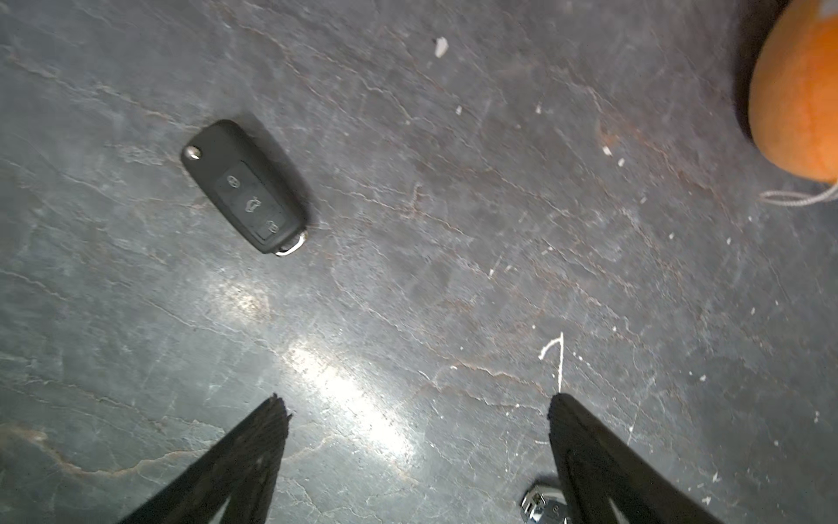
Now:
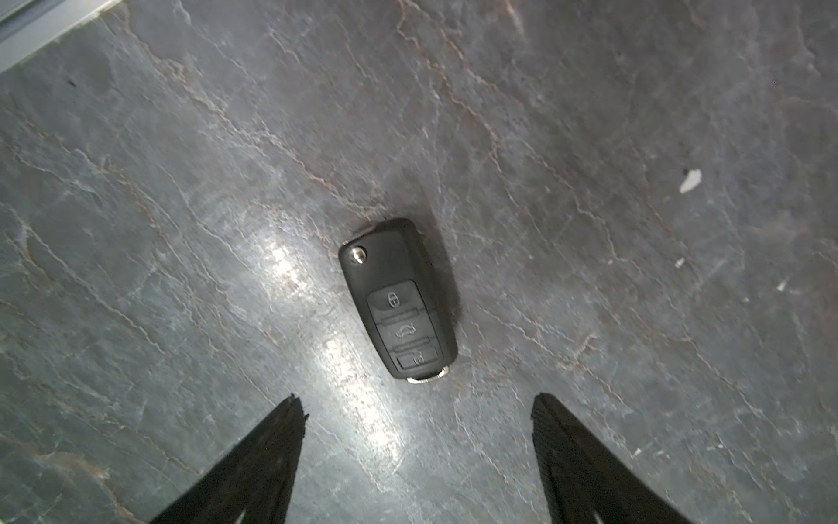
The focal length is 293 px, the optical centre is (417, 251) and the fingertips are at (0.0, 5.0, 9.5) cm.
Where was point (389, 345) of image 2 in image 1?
[244, 222]
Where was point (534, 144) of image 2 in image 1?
[315, 46]
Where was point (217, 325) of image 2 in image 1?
[107, 261]
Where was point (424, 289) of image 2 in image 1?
[257, 169]
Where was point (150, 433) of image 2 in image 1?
[74, 380]
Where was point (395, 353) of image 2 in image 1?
[252, 228]
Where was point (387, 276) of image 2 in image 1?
[222, 164]
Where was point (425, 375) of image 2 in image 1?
[285, 241]
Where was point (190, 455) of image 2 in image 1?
[117, 390]
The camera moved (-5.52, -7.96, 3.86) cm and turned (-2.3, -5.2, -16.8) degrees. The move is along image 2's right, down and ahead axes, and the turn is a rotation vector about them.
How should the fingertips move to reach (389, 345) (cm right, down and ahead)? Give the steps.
Same point in image 1: (244, 222)
Lens distortion: small
Without the rotation = (244, 222) rotated by (2.3, 5.2, 16.8) degrees = (293, 169)
Parallax in y = 169 - 345 = -176 px
Pixels from centre = 169 - 251 = -82 px
Depth = (focal length · move down - pixels from centre · move ahead) / parallax = (293 · (-7.96) - (-82) · 3.86) / (-176) = (-2332.28 - (-316.52)) / (-176) = -2015.76 / (-176) = 11.5 cm
Right of the camera ≈ -1.1 cm
Down from the camera ≈ 3.4 cm
From the fingertips = (right, down, depth) - fingertips = (-1.1, 3.4, 11.5) - (0.0, 5.0, 9.5) = (-1.1, -1.6, 2.0) cm
If I closed now, would that point be between the fingertips? no
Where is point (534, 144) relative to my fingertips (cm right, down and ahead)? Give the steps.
Same point in image 1: (315, 46)
Lens distortion: small
Without the rotation = (315, 46) rotated by (2.3, 5.2, 16.8) degrees = (406, 15)
Parallax in y = 15 - 144 = -129 px
Pixels from centre = 15 - 251 = -236 px
Depth = (focal length · move down - pixels from centre · move ahead) / parallax = (293 · (-7.96) - (-236) · 3.86) / (-129) = (-2332.28 - (-910.96)) / (-129) = -1421.32 / (-129) = 11.0 cm
Right of the camera ≈ 4.4 cm
Down from the camera ≈ -3.8 cm
From the fingertips = (right, down, depth) - fingertips = (4.4, -3.8, 11.0) - (0.0, 5.0, 9.5) = (4.4, -8.8, 1.5) cm
If I closed now, would that point be between the fingertips? no
